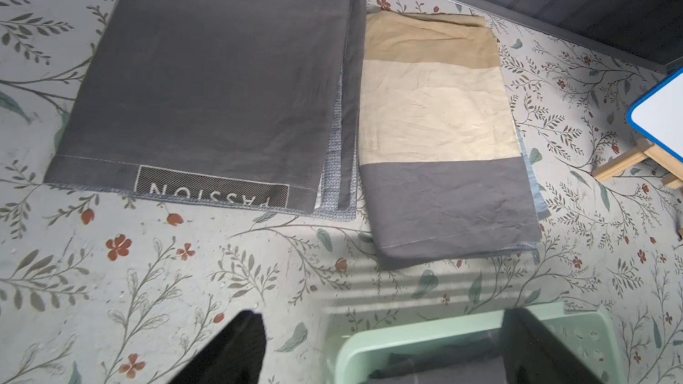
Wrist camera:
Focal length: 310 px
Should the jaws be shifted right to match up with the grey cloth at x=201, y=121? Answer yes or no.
no
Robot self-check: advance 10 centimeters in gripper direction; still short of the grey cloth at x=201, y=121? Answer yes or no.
yes
